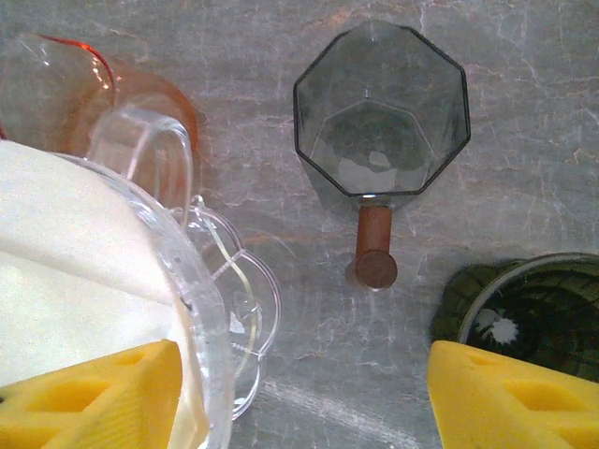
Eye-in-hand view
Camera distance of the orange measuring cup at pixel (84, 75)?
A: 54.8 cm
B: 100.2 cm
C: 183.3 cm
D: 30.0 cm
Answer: D
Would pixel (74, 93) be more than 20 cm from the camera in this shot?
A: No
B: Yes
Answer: B
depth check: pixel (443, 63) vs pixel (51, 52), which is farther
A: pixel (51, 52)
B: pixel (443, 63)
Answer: A
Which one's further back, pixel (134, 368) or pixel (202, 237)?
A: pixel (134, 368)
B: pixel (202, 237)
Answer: B
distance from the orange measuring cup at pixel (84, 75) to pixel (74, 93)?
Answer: 1.7 cm
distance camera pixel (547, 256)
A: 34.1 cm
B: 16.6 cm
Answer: B
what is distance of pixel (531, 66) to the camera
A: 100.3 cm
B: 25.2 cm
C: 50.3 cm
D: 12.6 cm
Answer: B
